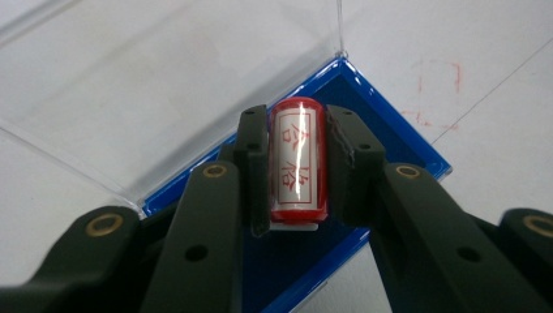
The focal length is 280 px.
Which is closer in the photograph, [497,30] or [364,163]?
[364,163]

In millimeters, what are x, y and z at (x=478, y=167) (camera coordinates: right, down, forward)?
(112, 6, 157)

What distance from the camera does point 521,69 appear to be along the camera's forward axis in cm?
17.1

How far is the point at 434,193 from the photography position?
0.07m

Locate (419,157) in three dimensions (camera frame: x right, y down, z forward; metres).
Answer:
(0.072, 0.000, 0.143)

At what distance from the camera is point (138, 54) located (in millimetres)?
175

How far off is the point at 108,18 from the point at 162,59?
0.05 m

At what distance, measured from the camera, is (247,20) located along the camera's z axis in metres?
0.18

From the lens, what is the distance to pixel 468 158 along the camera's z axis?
15.8 cm

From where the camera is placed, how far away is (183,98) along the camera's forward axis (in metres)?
0.17

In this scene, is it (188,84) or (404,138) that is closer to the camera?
(404,138)

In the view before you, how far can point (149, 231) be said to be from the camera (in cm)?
7.2

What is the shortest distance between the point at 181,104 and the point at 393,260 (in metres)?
0.14

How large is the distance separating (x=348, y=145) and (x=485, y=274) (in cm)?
4.6

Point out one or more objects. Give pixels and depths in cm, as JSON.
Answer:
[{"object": "blue ink-pad case", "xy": [391, 140], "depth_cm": 14.6}]

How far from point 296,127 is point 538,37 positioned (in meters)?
0.18

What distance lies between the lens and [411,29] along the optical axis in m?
0.18

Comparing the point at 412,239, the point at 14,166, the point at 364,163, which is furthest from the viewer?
the point at 14,166
